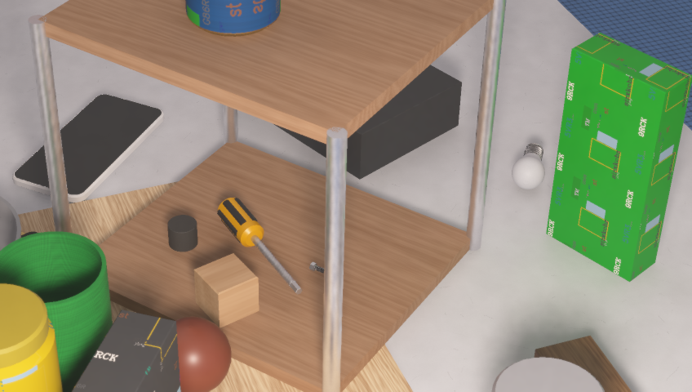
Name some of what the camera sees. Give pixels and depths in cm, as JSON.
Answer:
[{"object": "ball", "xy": [201, 354], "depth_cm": 99.5}, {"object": "bulb", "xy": [530, 167], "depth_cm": 122.4}]

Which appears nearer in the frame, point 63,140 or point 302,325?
point 302,325

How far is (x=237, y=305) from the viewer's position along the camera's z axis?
106.7cm

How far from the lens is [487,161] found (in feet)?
3.662

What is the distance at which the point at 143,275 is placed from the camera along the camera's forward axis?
1.116 meters

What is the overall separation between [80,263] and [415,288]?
0.875 ft

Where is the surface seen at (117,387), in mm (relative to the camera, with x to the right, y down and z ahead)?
(-144, 121, 891)

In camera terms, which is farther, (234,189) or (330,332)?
(234,189)

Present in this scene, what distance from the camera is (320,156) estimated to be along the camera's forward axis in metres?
1.275

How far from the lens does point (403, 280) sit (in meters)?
1.119

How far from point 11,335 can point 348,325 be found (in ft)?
0.968

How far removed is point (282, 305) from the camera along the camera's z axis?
1.092 meters

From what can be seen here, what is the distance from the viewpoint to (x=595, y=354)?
1029 millimetres

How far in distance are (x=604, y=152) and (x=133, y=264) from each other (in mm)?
382

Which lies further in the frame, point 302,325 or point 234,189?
point 234,189

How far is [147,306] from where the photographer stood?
1.087m

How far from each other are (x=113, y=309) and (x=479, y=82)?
463 mm

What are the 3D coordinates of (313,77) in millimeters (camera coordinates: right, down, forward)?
(-21, -78, 931)
